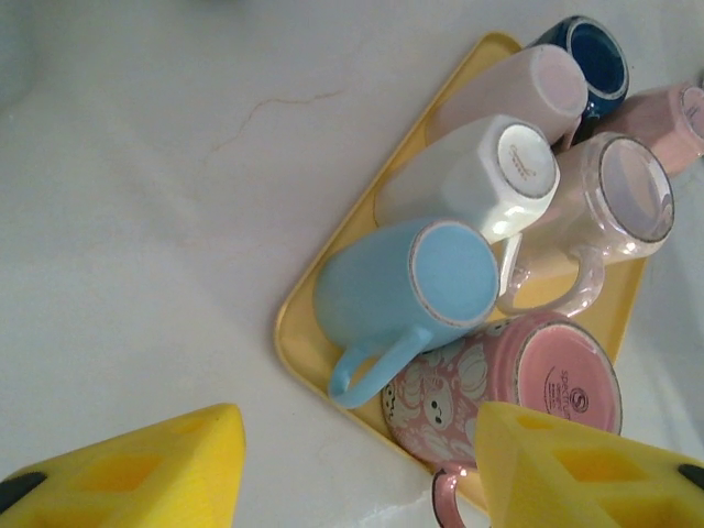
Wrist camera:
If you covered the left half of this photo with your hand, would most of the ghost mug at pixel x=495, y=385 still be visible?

yes

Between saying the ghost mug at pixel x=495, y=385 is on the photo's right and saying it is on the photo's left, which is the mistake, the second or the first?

the second

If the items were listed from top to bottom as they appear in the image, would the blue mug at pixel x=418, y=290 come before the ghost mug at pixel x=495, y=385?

yes

